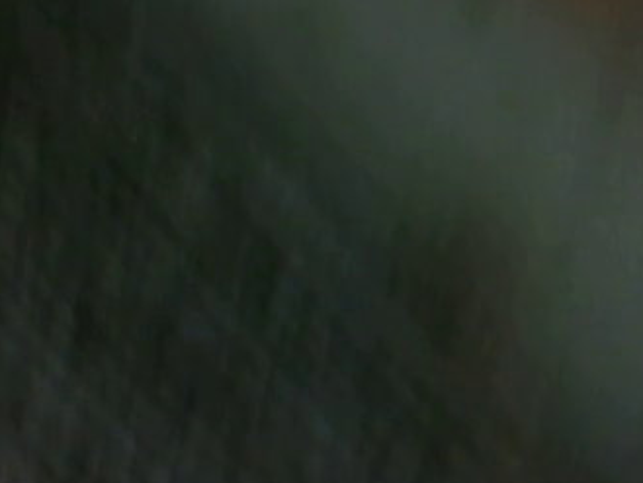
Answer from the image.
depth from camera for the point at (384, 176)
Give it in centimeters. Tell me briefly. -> The point at (384, 176) sits 23.3 cm from the camera.
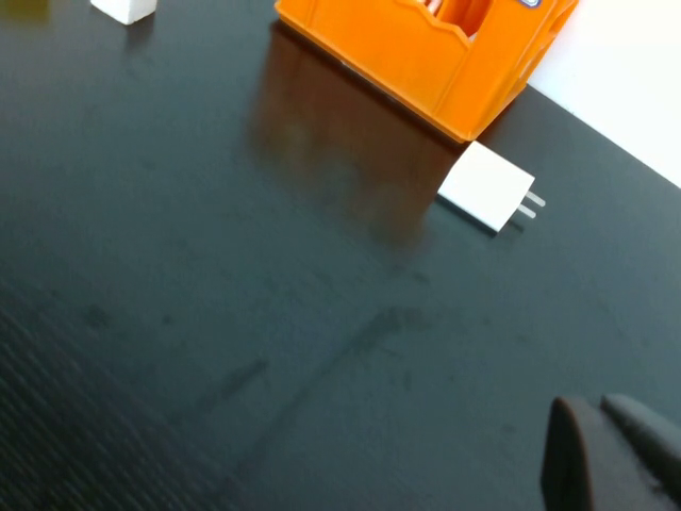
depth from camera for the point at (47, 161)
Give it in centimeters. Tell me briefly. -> The point at (47, 161) sits 36.4 cm from the camera.
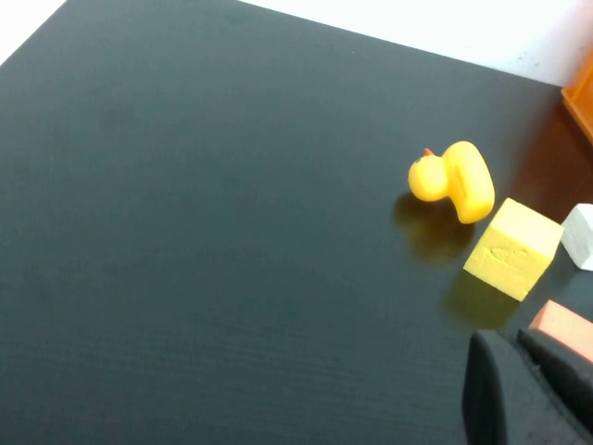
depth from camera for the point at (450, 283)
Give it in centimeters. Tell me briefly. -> The point at (450, 283) sits 32.0 cm from the camera.
